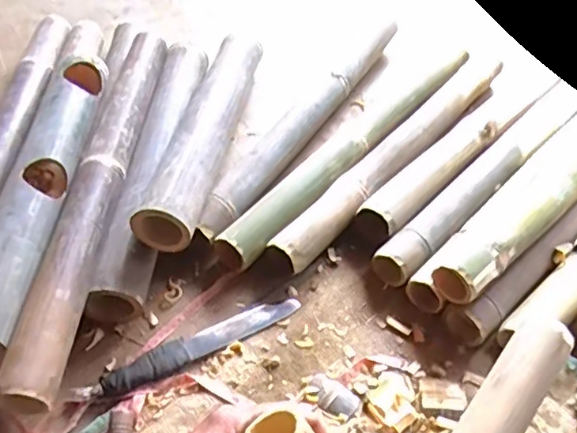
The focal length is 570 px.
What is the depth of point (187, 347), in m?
0.691
